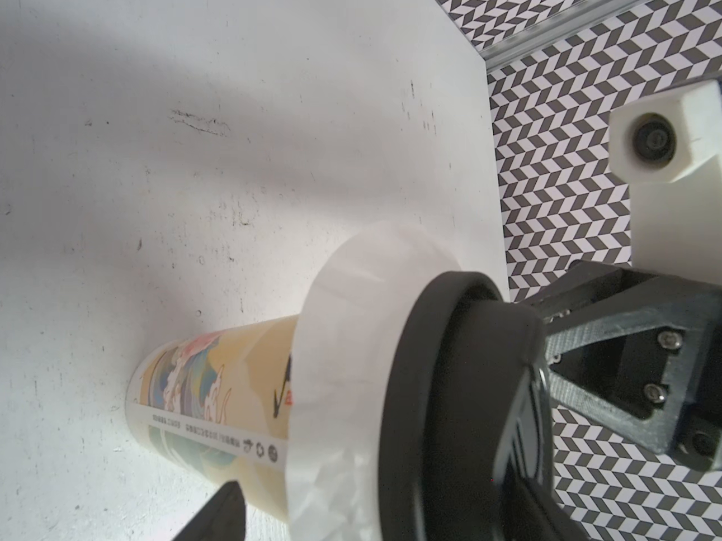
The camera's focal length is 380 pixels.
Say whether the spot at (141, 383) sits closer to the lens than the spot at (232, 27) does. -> yep
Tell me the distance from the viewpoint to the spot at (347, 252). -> about 3.9 inches
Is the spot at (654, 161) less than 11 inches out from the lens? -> yep
